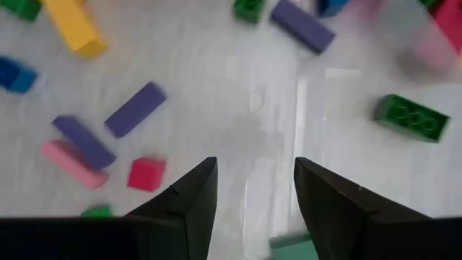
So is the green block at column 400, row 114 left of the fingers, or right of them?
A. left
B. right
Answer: B
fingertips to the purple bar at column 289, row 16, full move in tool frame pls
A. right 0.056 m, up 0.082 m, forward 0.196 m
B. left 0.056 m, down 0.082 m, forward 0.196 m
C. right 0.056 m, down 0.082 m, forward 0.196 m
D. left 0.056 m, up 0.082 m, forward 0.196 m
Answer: A
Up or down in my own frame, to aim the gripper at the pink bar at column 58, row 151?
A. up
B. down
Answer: B
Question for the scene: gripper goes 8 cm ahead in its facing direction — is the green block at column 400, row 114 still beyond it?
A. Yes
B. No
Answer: A
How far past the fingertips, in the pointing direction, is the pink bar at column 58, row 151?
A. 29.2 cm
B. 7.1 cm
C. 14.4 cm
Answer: C
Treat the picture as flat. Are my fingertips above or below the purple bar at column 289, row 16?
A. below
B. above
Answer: A
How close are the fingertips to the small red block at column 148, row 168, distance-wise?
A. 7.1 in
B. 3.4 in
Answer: A
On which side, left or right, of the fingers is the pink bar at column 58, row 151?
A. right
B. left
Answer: B
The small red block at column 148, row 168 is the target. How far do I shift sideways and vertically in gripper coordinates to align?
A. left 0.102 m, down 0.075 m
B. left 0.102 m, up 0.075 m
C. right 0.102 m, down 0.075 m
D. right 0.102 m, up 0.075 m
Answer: A
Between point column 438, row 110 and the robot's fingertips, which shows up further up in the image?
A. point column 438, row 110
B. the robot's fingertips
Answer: A
